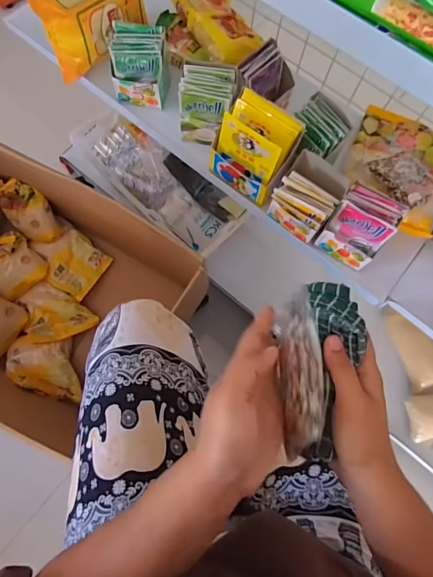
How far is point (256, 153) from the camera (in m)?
0.56
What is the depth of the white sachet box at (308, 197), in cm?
58.5
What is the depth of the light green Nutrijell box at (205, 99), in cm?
63.4
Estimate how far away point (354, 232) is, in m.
0.55
